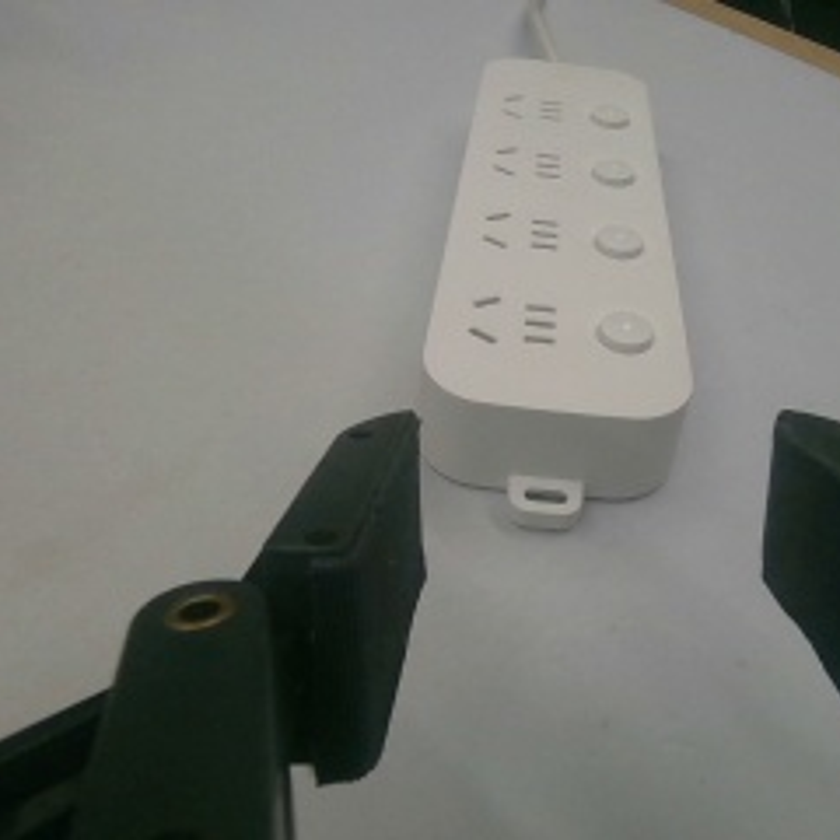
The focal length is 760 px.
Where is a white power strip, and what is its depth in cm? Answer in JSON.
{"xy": [558, 383], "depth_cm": 17.9}
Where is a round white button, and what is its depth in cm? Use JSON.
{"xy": [624, 330], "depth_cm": 19.1}
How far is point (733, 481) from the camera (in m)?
0.208
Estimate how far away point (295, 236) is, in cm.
26.2
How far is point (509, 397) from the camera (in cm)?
17.5
